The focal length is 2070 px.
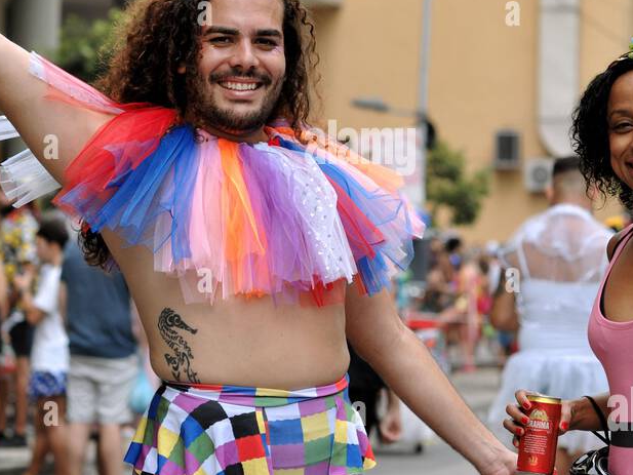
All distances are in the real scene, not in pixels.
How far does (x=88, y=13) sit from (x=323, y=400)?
42.5 metres

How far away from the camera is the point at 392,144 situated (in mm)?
22316

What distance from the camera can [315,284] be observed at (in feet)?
13.0

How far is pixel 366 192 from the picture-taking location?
4166mm

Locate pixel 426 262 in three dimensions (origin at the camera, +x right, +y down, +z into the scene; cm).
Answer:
(135, 30, 2536)

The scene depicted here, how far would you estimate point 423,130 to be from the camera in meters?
28.5

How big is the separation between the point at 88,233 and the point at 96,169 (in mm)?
216

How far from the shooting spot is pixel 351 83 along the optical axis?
170ft

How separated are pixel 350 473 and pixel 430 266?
1072 inches

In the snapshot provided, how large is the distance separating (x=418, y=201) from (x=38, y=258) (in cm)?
1285

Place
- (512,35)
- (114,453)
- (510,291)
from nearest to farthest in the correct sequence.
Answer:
(510,291)
(114,453)
(512,35)

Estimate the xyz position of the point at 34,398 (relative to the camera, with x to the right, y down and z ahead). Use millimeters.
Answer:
(-1894, 1081, 13966)

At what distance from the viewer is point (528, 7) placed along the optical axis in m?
50.6

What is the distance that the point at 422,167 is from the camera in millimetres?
29523

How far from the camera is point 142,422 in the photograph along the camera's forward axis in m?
4.03

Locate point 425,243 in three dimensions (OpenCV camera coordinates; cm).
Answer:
(134, 8, 2547)

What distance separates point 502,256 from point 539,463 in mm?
6081

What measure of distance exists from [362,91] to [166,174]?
48136 millimetres

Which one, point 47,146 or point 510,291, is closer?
point 47,146

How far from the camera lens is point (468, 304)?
1290 inches

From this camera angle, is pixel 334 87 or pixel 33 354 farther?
pixel 334 87

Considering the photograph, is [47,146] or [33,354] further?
[33,354]

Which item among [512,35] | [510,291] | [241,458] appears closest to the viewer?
[241,458]
